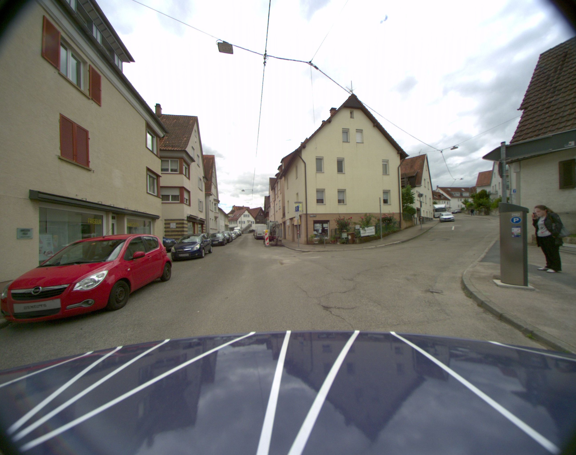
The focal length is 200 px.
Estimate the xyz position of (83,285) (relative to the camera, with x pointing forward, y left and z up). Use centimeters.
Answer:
(367, 373, -100)

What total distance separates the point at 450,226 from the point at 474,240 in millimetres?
14707

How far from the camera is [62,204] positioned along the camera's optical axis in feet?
22.1

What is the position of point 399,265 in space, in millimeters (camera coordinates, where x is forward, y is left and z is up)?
(7833, -4290, -1385)

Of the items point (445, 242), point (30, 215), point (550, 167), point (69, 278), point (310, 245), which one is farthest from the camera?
point (310, 245)

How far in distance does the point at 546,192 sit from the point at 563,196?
0.48 meters

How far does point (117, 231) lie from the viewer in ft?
33.7

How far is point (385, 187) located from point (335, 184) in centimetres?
523

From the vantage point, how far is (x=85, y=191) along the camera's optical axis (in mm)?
7988

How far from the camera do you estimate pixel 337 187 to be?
19.1 meters

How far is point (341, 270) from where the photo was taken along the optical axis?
25.0ft

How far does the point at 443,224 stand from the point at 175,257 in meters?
32.8

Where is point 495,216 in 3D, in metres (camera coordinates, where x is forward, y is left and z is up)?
(37.32, -37.98, 2.50)

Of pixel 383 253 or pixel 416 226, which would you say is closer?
pixel 383 253

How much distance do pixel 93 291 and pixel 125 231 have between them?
331 inches

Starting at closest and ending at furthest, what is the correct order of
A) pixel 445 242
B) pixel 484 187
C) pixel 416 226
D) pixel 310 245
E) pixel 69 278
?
1. pixel 69 278
2. pixel 445 242
3. pixel 310 245
4. pixel 416 226
5. pixel 484 187

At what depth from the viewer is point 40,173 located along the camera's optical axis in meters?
6.27

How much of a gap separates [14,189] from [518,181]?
1860cm

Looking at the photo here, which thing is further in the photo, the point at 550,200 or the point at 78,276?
the point at 550,200

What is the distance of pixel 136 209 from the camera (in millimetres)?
11556

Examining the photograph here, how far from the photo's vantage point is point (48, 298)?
3.34 metres

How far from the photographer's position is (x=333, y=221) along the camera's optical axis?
19.0 meters

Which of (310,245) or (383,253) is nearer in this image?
(383,253)
